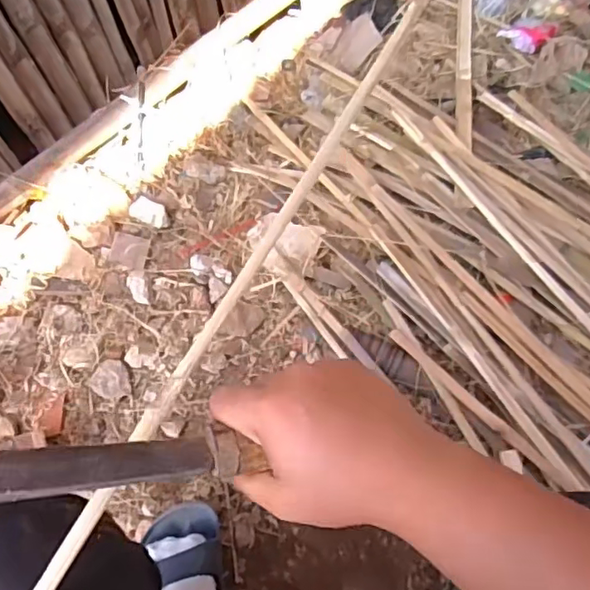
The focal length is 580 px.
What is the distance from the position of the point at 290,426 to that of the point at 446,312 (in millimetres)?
526

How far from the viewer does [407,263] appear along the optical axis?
2.656 feet

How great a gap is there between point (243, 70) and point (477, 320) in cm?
62.6

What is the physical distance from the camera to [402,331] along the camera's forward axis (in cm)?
79.5

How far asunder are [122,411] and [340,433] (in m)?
0.567

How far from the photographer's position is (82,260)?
838 mm

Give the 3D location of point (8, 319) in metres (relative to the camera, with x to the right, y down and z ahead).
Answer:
(-0.406, 0.035, 0.803)

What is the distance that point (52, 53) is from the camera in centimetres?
84.5

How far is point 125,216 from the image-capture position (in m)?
0.868

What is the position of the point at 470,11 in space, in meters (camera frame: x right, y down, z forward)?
(0.324, -0.523, 1.062)

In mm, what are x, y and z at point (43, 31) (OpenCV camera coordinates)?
(-366, -382, 816)

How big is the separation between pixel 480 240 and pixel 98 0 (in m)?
0.671

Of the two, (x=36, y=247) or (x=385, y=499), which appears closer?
(x=385, y=499)

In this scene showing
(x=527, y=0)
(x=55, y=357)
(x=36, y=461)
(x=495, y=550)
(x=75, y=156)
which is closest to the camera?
(x=495, y=550)

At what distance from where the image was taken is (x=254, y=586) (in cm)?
70.8

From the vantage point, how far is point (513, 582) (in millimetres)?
274

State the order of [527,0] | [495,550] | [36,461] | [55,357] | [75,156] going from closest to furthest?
[495,550] < [36,461] < [55,357] < [75,156] < [527,0]

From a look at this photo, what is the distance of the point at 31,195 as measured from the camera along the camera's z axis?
860mm

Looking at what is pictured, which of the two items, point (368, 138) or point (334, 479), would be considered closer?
point (334, 479)

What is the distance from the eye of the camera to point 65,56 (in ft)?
2.826

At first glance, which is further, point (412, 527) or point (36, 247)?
point (36, 247)

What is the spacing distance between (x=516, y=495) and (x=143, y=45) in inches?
35.93

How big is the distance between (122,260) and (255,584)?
0.471 metres
